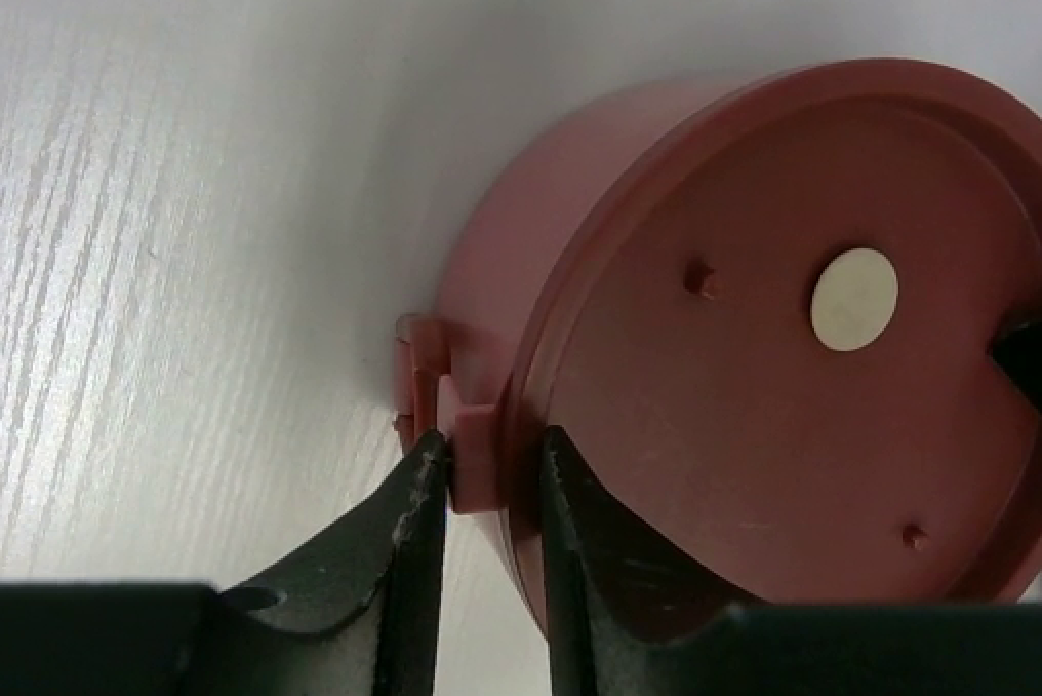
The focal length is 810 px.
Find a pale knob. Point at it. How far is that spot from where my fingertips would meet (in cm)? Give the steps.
Where the fingertips would meet: at (486, 447), depth: about 14.9 cm
Pale knob: at (854, 298), depth: about 16.3 cm
Forward = object depth - fingertip depth = 16.3 - 14.9 = 1.4 cm
Right of the fingertips: about 7.5 cm
Down from the fingertips: about -2.8 cm
Total distance = sqrt(forward^2 + right^2 + down^2) = sqrt(1.4^2 + 7.5^2 + (-2.8)^2) = 8.1 cm
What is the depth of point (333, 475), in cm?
20.3
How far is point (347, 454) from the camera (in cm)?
20.2
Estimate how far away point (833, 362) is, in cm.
16.6
